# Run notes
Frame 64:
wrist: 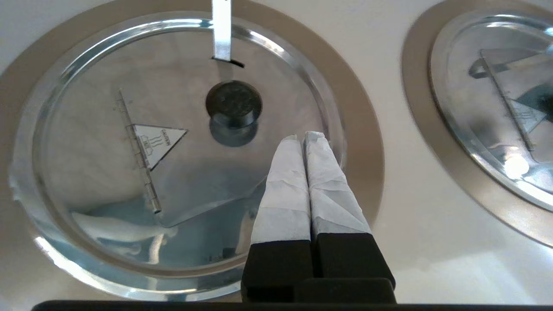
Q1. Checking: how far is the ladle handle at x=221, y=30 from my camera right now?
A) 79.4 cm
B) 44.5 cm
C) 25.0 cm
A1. C)

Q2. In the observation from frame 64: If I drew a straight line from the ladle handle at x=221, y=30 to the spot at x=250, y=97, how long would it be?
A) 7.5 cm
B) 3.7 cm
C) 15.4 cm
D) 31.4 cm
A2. A)

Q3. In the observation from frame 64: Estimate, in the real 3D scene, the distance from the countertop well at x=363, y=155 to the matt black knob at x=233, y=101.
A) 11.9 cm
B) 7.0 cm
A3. A)

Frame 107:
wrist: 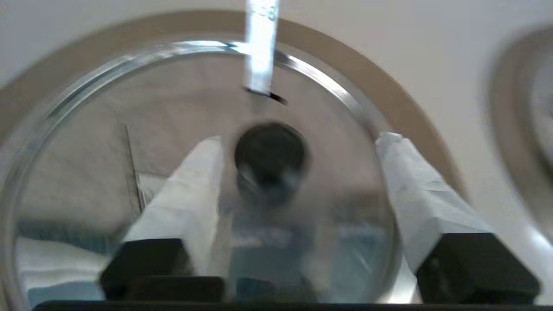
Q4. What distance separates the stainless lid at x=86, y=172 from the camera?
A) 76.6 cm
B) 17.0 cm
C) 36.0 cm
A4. B)

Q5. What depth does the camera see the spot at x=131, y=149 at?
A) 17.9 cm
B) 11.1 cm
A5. A)

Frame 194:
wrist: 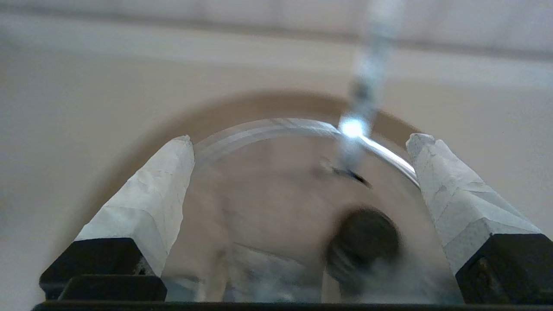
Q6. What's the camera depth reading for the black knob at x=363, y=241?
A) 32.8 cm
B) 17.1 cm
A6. B)

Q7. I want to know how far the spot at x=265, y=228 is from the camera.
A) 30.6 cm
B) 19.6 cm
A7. B)

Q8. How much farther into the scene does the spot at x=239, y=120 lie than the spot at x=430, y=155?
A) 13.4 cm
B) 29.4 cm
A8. A)

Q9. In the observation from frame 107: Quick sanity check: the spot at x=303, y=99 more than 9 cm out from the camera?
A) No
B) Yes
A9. B)

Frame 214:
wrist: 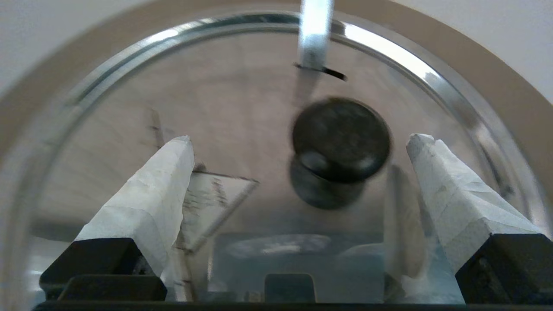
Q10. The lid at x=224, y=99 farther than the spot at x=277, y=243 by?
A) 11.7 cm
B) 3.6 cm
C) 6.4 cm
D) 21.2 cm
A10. B)

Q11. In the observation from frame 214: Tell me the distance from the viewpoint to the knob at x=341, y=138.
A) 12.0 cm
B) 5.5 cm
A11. A)

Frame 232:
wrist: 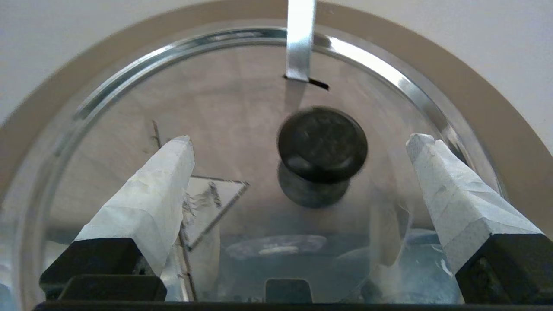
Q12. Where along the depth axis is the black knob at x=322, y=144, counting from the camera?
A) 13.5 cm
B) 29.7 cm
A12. A)

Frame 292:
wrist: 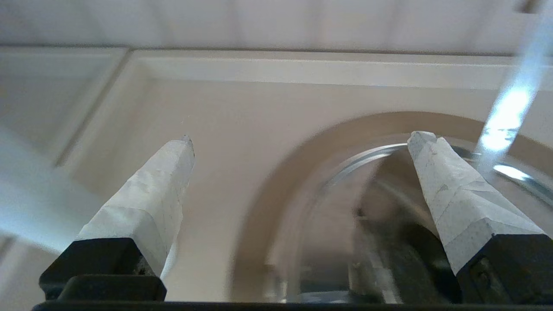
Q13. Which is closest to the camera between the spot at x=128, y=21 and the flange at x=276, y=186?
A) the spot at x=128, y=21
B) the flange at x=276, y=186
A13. B)

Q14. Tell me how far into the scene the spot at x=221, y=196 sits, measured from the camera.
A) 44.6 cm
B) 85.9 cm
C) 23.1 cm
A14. C)

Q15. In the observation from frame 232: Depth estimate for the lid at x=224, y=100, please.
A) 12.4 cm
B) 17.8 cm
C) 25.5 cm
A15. B)

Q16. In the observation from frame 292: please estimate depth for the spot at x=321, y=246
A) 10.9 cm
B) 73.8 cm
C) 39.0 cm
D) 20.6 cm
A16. D)

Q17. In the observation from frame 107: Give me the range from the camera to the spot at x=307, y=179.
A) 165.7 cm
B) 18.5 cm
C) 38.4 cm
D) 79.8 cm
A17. B)

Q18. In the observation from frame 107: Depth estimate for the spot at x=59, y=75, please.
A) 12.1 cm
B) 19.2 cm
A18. B)

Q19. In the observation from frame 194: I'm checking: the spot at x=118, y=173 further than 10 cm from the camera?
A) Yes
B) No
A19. A)

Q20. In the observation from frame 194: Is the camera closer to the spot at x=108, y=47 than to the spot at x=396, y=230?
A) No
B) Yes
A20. A)

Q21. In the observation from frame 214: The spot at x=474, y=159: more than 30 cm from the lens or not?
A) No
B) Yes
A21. A)

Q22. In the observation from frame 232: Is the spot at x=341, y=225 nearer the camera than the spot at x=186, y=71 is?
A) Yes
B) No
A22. A)

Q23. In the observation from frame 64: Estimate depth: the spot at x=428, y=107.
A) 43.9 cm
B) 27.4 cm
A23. B)

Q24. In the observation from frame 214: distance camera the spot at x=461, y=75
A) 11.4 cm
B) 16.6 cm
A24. B)

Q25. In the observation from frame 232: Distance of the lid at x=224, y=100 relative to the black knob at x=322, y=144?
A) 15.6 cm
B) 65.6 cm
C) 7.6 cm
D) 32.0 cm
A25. C)

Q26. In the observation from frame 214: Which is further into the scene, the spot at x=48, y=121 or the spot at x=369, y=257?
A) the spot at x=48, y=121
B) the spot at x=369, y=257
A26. A)

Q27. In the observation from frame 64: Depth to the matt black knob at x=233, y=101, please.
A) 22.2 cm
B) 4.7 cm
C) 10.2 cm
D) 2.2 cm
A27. A)

